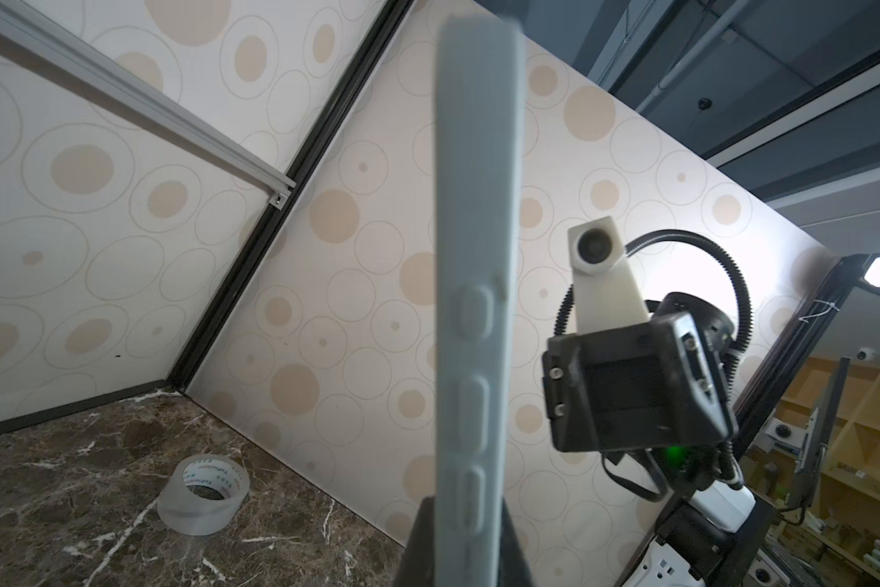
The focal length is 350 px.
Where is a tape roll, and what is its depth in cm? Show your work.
Location: (193, 514)
Edges: (171, 476), (234, 513)
Apparent span = √((234 − 171)² + (513 − 476)²) = 73 px
Real span ≈ 9.4 cm
Depth = focal length × real span / apparent span = 350 × 9.4 / 73 = 45.1 cm
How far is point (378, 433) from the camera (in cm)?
74.7
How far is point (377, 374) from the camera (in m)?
0.743
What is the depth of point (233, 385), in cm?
74.8
